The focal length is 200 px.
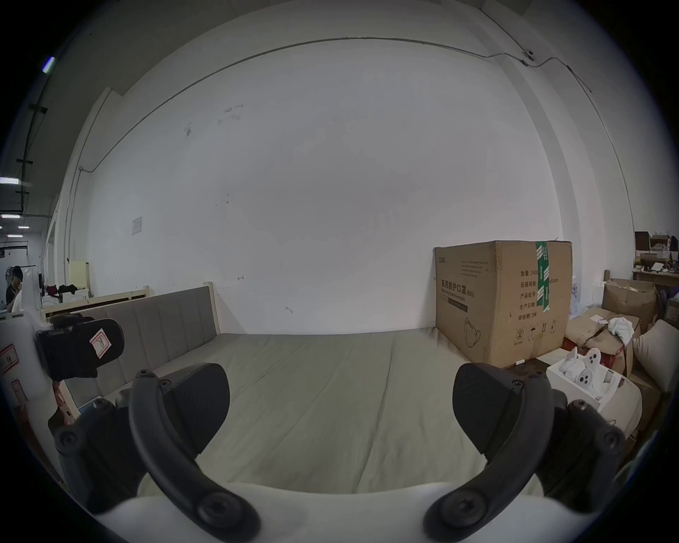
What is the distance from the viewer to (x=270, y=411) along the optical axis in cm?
50.9

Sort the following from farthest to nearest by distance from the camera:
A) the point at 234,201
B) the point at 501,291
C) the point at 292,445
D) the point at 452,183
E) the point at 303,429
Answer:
the point at 234,201 → the point at 452,183 → the point at 501,291 → the point at 303,429 → the point at 292,445

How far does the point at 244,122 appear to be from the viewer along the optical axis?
119.5 centimetres

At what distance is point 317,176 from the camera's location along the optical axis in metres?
1.188

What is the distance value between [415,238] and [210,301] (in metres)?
1.445

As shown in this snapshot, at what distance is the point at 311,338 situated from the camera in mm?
1171

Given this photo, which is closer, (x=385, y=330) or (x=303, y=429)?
(x=303, y=429)

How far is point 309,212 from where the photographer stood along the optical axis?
1.206 metres

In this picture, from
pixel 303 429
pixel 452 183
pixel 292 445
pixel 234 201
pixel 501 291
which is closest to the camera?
pixel 292 445

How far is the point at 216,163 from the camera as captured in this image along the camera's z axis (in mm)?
1232

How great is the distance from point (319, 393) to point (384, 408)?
0.233 meters

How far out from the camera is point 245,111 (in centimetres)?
118.8

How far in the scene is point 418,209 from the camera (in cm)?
115.2

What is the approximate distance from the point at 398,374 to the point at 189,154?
2197 millimetres

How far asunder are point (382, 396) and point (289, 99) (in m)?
1.930

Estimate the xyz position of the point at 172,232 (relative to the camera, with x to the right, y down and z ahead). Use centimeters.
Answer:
(-141.3, -33.0, 129.6)

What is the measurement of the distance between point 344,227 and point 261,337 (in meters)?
0.870

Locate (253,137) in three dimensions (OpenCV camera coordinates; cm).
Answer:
(-64.2, -100.8, 119.8)

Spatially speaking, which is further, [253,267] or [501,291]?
[253,267]

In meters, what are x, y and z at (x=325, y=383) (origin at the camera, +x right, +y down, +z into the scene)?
(-0.051, 0.419, 0.679)

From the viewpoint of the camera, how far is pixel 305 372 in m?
0.762

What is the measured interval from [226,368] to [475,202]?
1745 millimetres

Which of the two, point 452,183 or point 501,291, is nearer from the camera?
point 501,291
